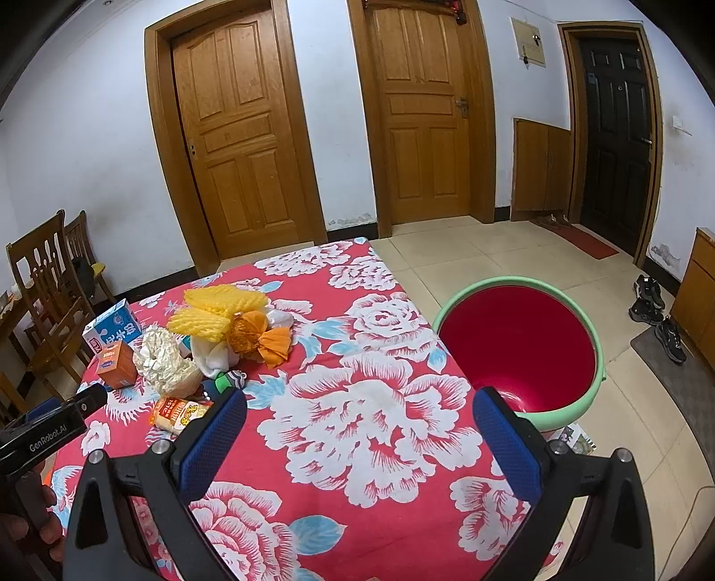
Tell me the distance from the viewpoint to the spot at <372, 75>. Answer in cm. Roughly is fine. Tell me briefly.

Depth: 122 centimeters.

Answer this for the image: the spot at <485, 341> closer to the camera than the spot at <198, 202>? Yes or no?

yes

At what distance from the camera does the spot at <147, 152> appear? Answer in cm. Roughly is fine. Tell me briefly.

Depth: 115 centimeters.

Given the spot at <205, 232> and the spot at <283, 122>, return the one farther from the camera. Tell me briefly.

Probably the spot at <205, 232>.

Find the distance between the spot at <349, 107> and the camera. Answer in cm. Roughly is fine. Tell me briefly.

133 centimeters or so.

Say how far the spot at <372, 75> is from the spot at <198, 202>. Answer in cm. Roughly is fine. Tell me briefly.

Somewhere around 150 centimeters.

what's the real distance the spot at <205, 232> to the spot at <147, 152>
Answer in cm. Roughly is fine. Tell me briefly.

Roughly 79 centimeters in a straight line.

